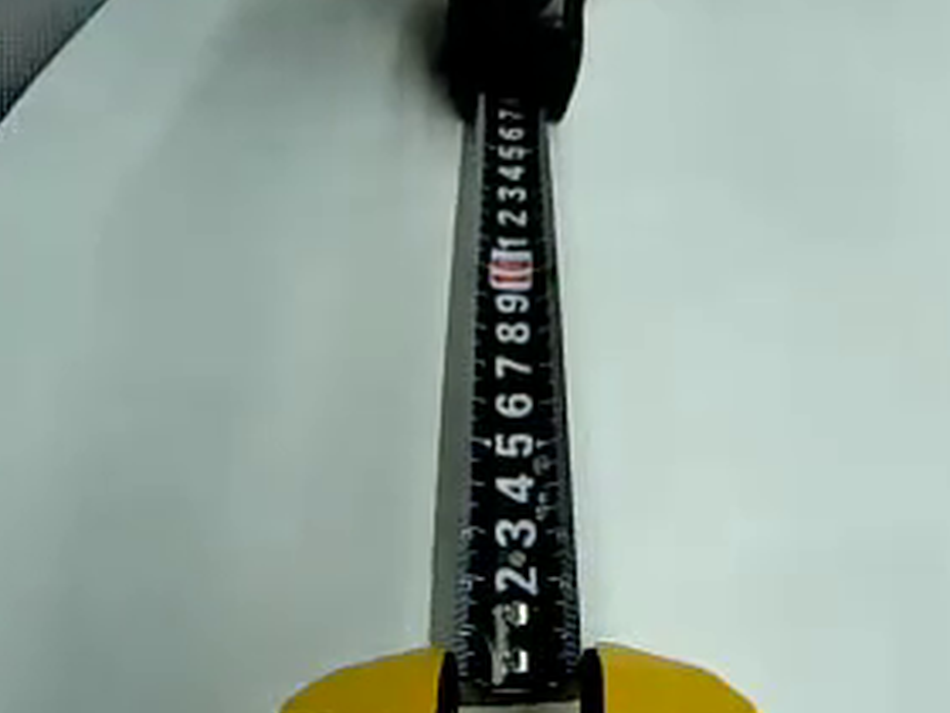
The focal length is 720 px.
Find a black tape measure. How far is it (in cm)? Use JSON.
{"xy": [517, 589], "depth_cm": 12.7}
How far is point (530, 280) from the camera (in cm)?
17.9
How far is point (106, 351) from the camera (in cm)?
16.7
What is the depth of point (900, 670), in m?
0.13
